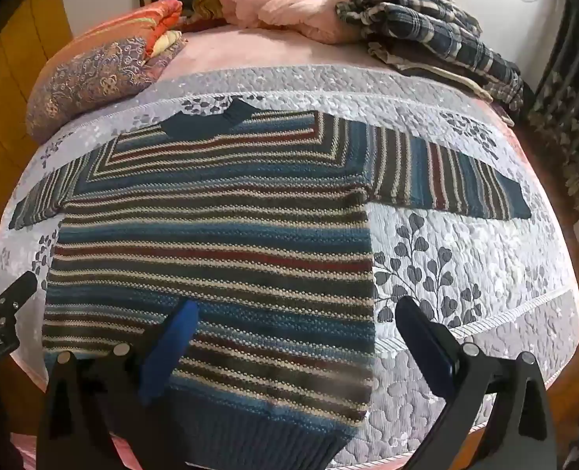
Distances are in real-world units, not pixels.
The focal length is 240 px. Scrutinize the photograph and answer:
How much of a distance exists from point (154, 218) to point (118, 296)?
122 mm

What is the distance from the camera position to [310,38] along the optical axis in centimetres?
62.8

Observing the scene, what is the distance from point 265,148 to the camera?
0.35m

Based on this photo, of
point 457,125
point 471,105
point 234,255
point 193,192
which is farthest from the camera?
point 471,105

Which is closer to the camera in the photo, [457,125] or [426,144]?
[426,144]

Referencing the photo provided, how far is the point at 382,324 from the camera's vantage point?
0.796ft

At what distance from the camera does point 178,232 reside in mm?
292

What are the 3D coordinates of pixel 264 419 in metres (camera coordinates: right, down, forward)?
(-0.027, 0.187, 0.191)

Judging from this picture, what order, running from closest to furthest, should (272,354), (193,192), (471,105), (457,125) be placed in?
(272,354), (193,192), (457,125), (471,105)

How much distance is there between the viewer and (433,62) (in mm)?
475

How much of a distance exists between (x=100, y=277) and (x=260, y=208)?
0.25 m

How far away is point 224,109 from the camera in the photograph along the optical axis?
0.43 m

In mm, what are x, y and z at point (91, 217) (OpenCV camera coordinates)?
(-334, -28, 302)

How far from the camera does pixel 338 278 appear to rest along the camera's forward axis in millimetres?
258

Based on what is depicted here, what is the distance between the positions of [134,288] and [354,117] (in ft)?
1.50

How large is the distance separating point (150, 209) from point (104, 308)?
0.518 ft

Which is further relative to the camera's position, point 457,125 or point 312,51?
point 312,51

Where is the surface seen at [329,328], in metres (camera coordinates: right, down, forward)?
(0.041, 0.098, 0.235)

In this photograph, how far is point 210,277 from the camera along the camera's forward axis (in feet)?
0.87

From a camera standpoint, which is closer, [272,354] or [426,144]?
[272,354]

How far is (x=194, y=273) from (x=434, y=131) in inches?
19.69

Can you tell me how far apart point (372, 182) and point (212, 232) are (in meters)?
0.21

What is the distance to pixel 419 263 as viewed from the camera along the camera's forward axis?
0.27 metres
